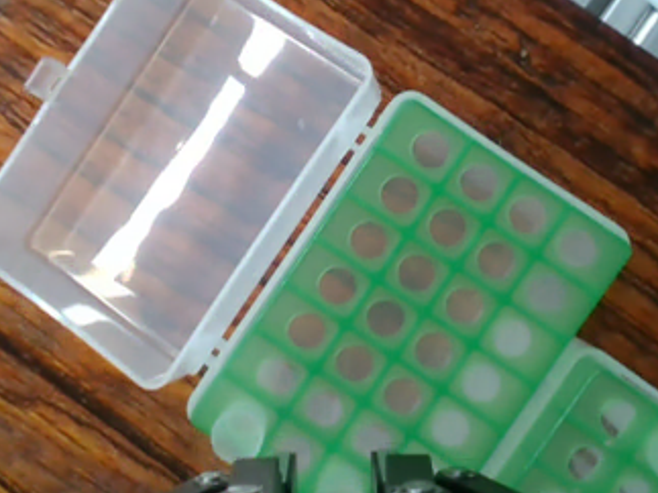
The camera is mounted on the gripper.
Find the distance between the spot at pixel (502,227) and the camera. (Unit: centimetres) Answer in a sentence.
The spot at pixel (502,227) appears at a camera distance of 27.9 cm.
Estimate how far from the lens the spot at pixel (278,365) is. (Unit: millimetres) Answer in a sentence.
From the viewpoint of this photo, the spot at pixel (278,365) is 283 mm away.
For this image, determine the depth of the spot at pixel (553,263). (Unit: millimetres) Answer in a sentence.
The distance from the camera to the spot at pixel (553,263) is 279 mm.
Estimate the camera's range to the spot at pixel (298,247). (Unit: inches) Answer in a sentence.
The estimated depth of the spot at pixel (298,247) from the camera is 11.1 in.
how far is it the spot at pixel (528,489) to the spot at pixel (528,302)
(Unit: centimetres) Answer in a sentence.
The spot at pixel (528,489) and the spot at pixel (528,302) are 5.7 cm apart.
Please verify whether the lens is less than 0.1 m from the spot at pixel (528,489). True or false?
false
